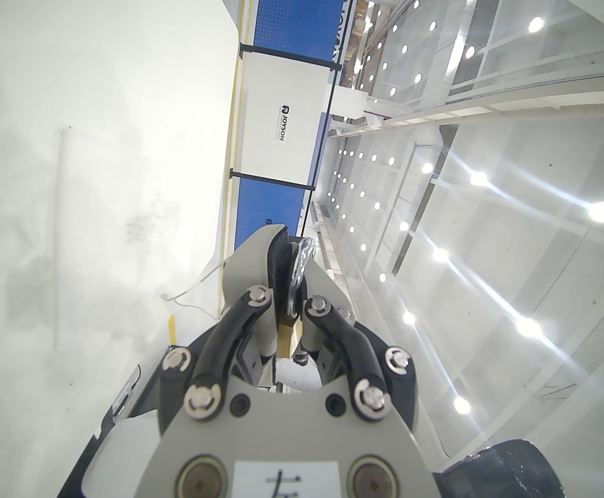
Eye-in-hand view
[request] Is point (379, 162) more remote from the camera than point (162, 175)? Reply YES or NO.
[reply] YES
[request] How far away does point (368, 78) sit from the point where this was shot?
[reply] about 9.6 m
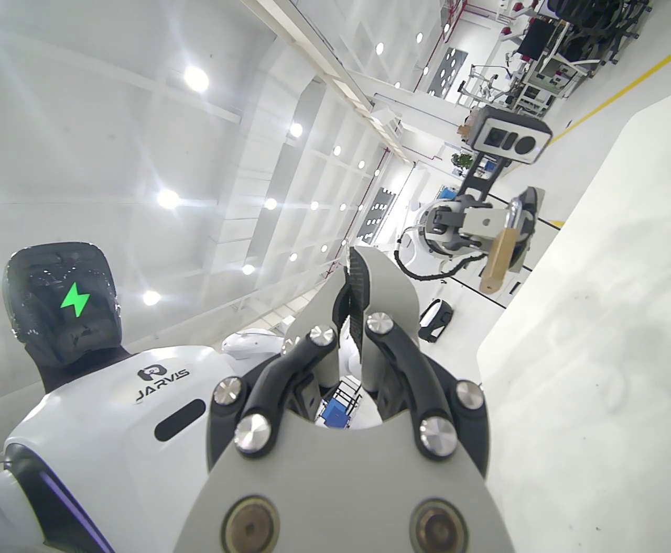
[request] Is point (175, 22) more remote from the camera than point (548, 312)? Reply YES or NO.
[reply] YES
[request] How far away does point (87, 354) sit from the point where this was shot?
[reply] about 0.3 m
